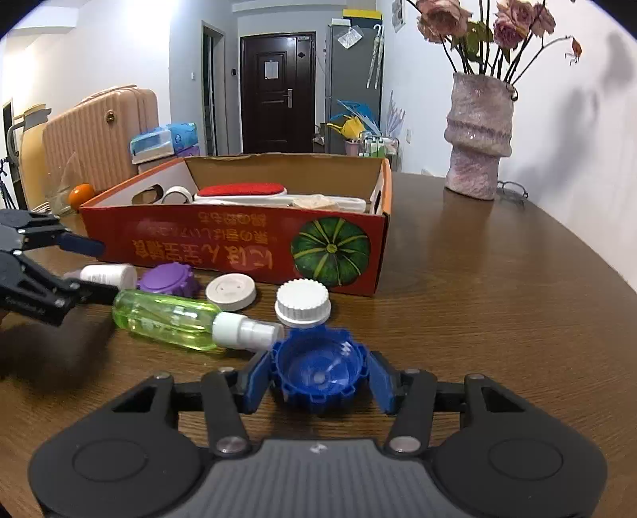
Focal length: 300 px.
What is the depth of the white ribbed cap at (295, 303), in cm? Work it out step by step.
Actual span ≈ 3.9 cm
Edge pixels: (275, 303), (330, 303)
Span in the image = 330 - 275 = 55 px
Depth = focal length * actual span / span in the image = 300 * 3.9 / 55 = 21.3 cm
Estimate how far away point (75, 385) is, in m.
0.147
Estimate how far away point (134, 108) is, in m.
0.436
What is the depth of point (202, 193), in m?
0.368
